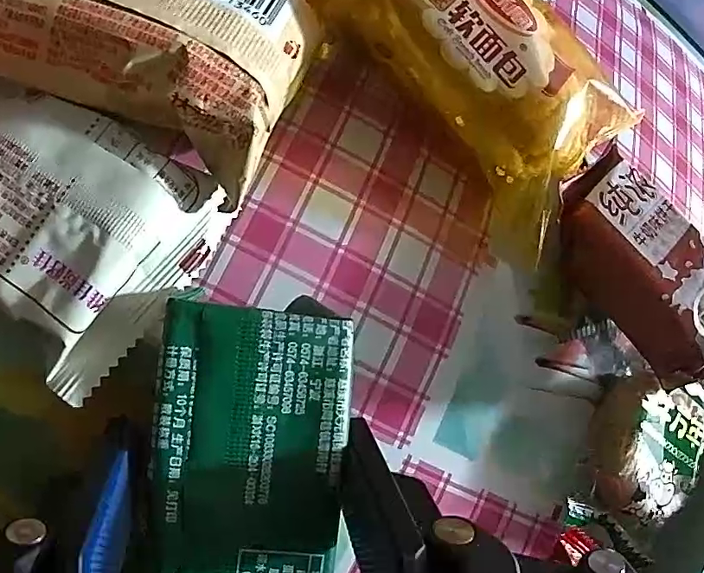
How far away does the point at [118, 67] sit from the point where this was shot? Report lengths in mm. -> 99 mm
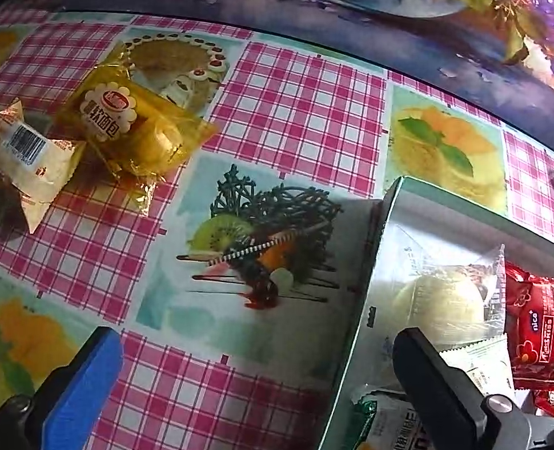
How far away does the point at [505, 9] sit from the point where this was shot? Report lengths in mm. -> 199 mm
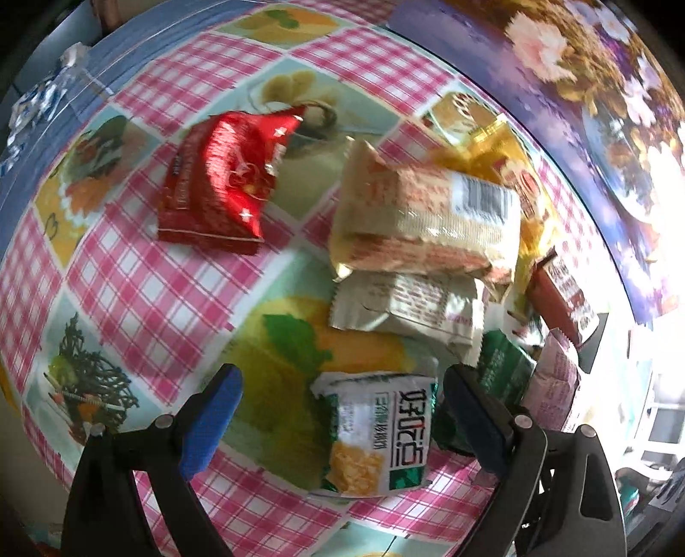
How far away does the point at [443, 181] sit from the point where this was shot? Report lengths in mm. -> 94 mm
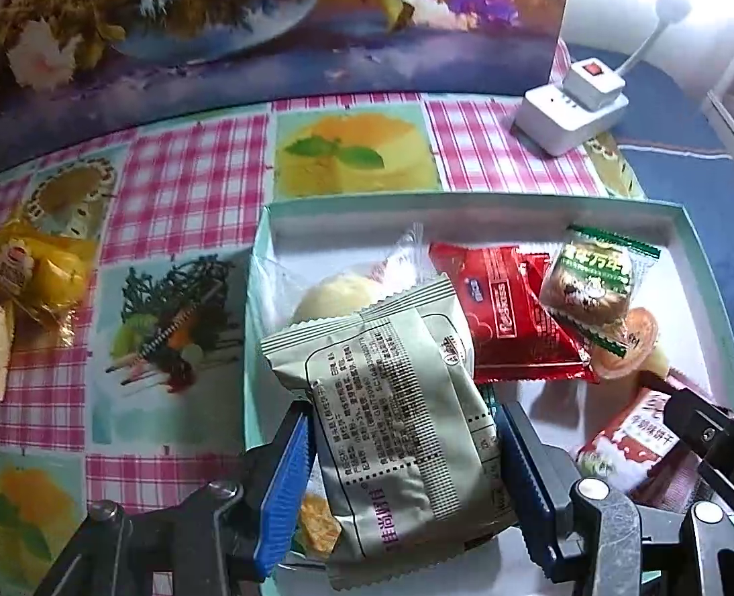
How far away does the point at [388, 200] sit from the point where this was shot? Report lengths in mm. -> 228 mm
